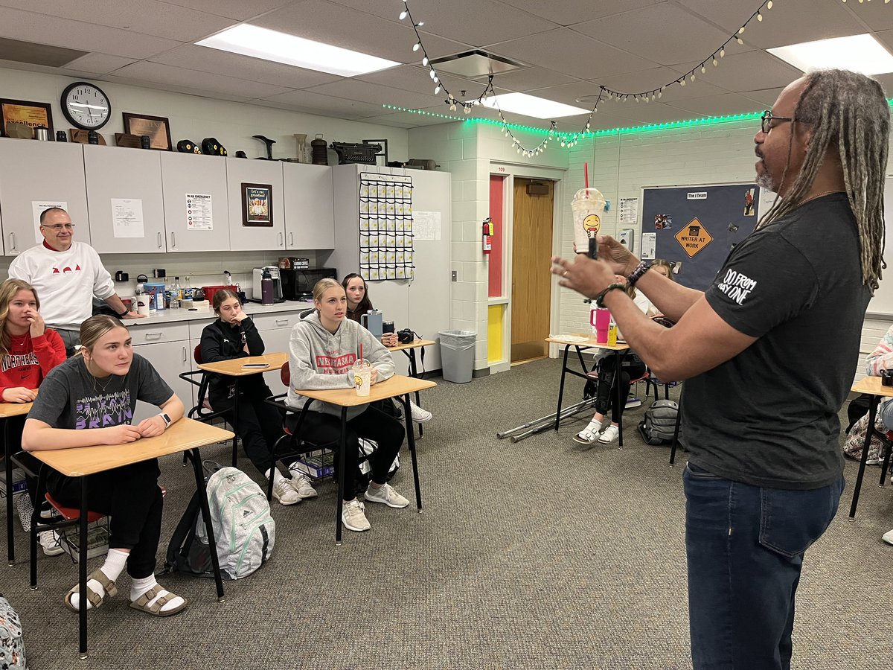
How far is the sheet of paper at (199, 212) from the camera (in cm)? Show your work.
Edge pixels: (198, 193), (198, 231)
Actual span ≈ 30.9 cm
Apparent span = 231 - 193 = 38 px
Focal length ≈ 640 px
Depth = focal length * actual span / apparent span = 640 * 30.9 / 38 = 520.4 cm
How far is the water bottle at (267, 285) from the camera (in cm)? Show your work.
Edge pixels: (267, 269), (266, 304)
Actual span ≈ 31.1 cm
Apparent span = sqrt((267 - 266)^2 + (304 - 269)^2) = 35 px
Depth = focal length * actual span / apparent span = 640 * 31.1 / 35 = 568.7 cm
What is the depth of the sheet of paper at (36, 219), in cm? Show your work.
Edge pixels: (40, 200), (40, 243)
Actual span ≈ 29.8 cm
Apparent span = 243 - 200 = 43 px
Depth = focal length * actual span / apparent span = 640 * 29.8 / 43 = 443.5 cm
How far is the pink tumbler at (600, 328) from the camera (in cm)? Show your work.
Edge pixels: (600, 307), (600, 343)
Actual span ≈ 25.9 cm
Apparent span = 343 - 307 = 36 px
Depth = focal length * actual span / apparent span = 640 * 25.9 / 36 = 460.4 cm
